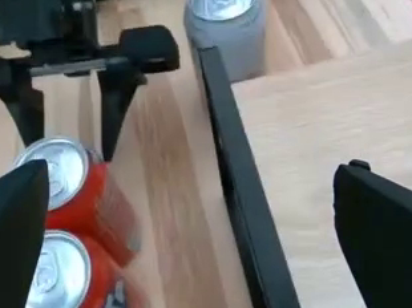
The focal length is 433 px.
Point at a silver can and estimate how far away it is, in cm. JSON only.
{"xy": [226, 24], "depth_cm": 32.4}
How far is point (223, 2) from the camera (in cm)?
33.0
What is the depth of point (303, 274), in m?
0.185
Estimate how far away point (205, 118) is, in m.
0.421
